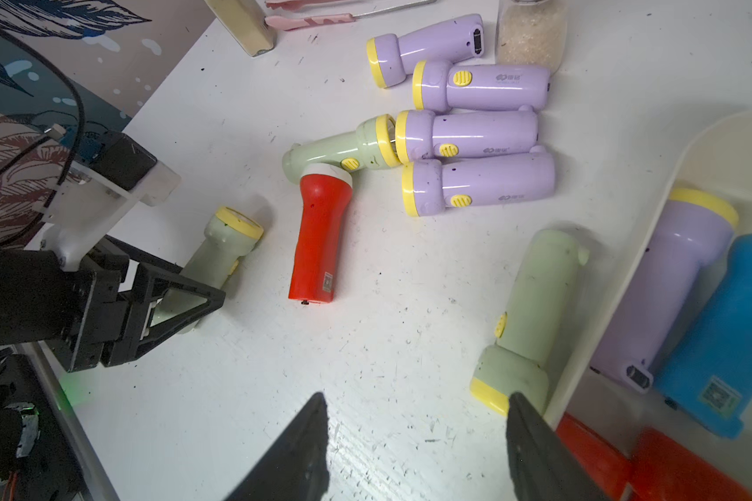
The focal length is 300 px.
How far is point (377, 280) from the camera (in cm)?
27.1
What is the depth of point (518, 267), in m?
0.242
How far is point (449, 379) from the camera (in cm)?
22.9
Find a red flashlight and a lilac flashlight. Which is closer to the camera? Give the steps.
Red flashlight: pixel (326, 181), depth ≈ 26.7 cm
Lilac flashlight: pixel (503, 179), depth ≈ 23.3 cm
Compare the depths: 23.3 < 26.7
Answer: lilac flashlight
